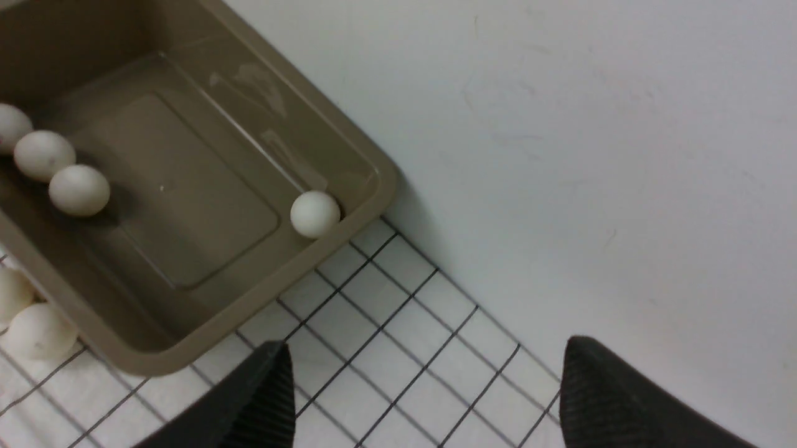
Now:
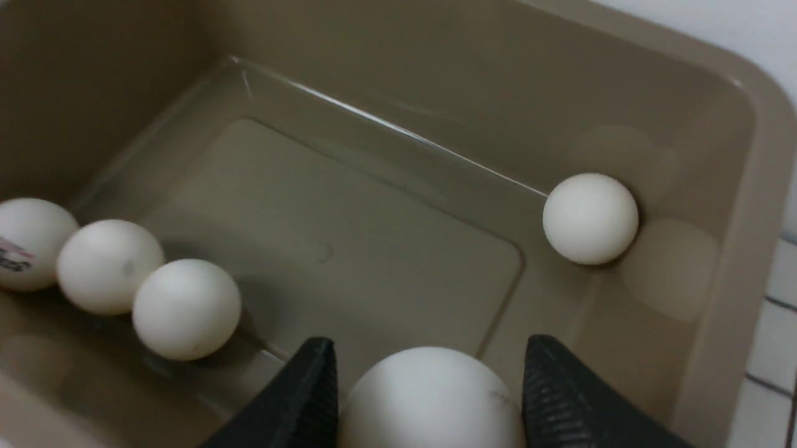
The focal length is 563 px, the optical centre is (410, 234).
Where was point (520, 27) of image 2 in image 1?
[299, 104]
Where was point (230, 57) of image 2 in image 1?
[159, 52]
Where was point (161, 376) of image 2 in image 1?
[54, 222]
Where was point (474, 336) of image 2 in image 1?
[230, 254]
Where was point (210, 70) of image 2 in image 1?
[144, 55]
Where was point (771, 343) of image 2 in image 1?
[384, 305]
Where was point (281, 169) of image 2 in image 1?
[164, 130]
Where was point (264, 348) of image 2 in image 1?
[118, 225]
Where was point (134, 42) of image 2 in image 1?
[96, 34]
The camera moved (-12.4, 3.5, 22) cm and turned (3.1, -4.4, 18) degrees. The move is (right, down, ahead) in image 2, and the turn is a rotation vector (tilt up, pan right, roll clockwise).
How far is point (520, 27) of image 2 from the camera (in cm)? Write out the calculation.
In image 1: (299, 104)
Lens distortion: small
Without the rotation = (299, 104) rotated by (-3.1, 4.4, -18) degrees = (314, 170)
Shift in x = 314 - 520 = -206 px
Pixels from centre = 314 - 410 = -96 px
Depth = (focal length × move right - pixels from centre × move ahead) / shift = (563 × (-12.4) - (-96) × 22) / (-206) = (-6981.2 - (-2112)) / (-206) = -4869.2 / (-206) = 23.6 cm
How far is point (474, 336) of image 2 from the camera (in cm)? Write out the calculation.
In image 1: (230, 254)
Lens distortion: small
Without the rotation = (230, 254) rotated by (-3.1, 4.4, -18) degrees = (294, 331)
Shift in x = 294 - 474 = -180 px
Pixels from centre = 294 - 410 = -116 px
Depth = (focal length × move right - pixels from centre × move ahead) / shift = (563 × (-12.4) - (-116) × 22) / (-180) = (-6981.2 - (-2552)) / (-180) = -4429.2 / (-180) = 24.6 cm
